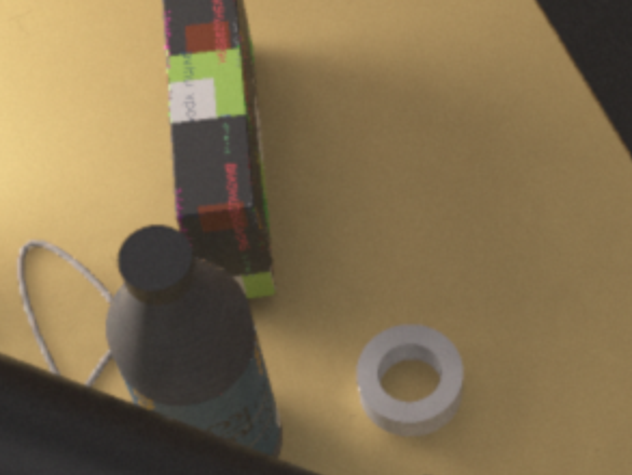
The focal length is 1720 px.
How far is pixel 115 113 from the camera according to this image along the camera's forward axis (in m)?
0.959

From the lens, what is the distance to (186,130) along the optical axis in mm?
840

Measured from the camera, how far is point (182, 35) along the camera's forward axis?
86.7 centimetres

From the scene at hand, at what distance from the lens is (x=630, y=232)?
2.941 feet

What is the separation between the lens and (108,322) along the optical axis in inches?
29.11
